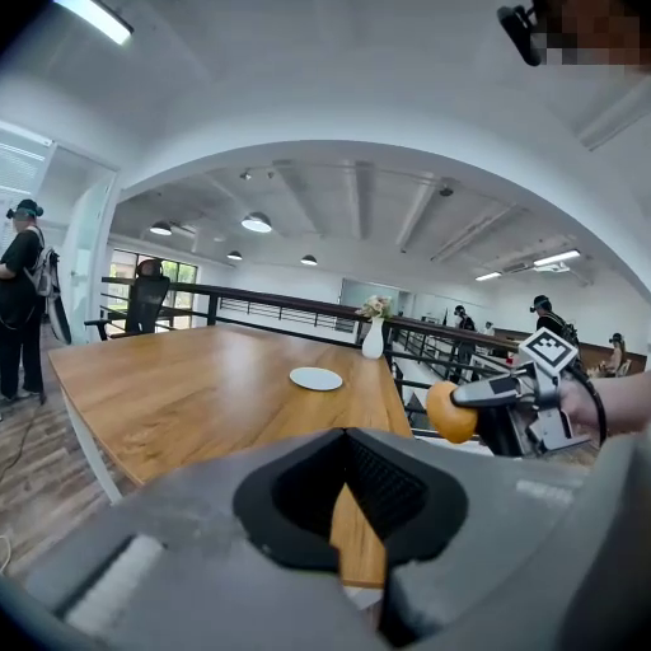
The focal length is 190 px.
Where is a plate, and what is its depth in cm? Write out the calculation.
Position in the image: (315, 378)
Edges: (289, 376), (342, 382)
Apparent span = √((342 − 289)² + (382 − 376)²) = 53 px
Real span ≈ 15.5 cm
Distance = focal length × real span ÷ apparent span = 190 × 15.5 ÷ 53 = 55.6 cm
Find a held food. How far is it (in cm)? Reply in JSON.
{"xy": [449, 412], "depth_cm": 21.9}
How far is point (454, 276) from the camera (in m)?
5.10
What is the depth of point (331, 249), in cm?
547.8
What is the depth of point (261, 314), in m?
6.21
